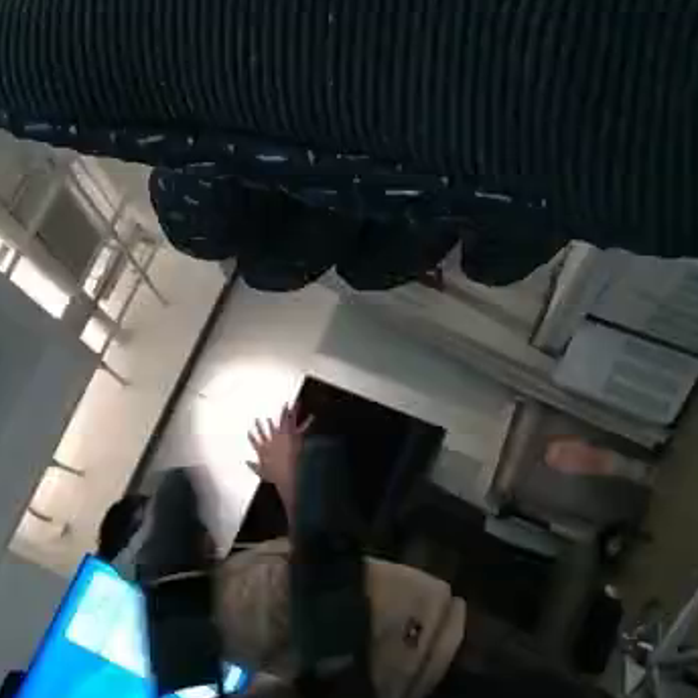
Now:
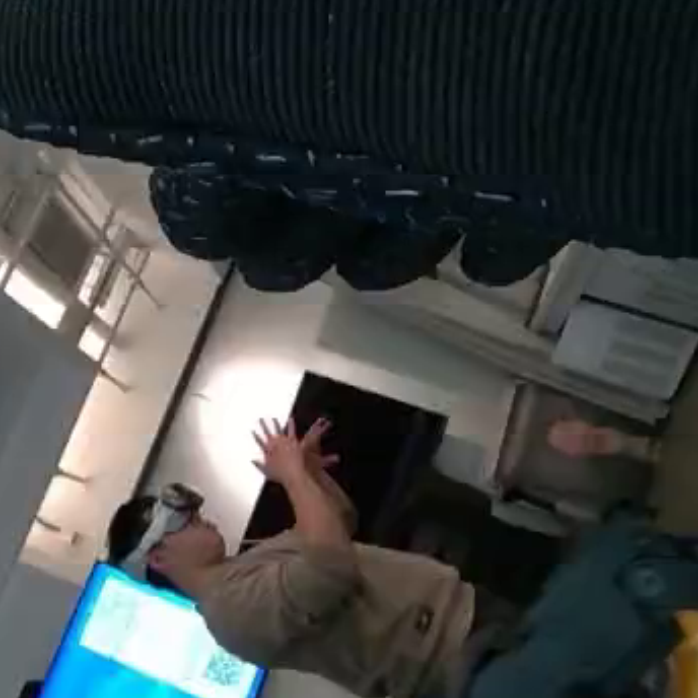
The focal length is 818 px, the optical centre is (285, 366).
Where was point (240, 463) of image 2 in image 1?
[235, 464]
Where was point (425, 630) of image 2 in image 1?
[413, 643]
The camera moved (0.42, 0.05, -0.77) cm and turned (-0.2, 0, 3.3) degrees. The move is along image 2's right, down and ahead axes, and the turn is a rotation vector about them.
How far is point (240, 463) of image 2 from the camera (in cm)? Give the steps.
In image 1: (235, 464)
Lens distortion: small
Without the rotation = (235, 464) rotated by (0.2, 0, -3.3) degrees = (241, 464)
Shift in x = 241 - 240 = 1 px, too small to triangulate
Depth: about 363.8 cm
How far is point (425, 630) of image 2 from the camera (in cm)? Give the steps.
In image 1: (413, 643)
Lens distortion: small
Without the rotation = (413, 643) rotated by (0.2, 0, -3.3) degrees = (428, 632)
Shift in x = 428 - 425 = 3 px, too small to triangulate
Depth: about 138.6 cm
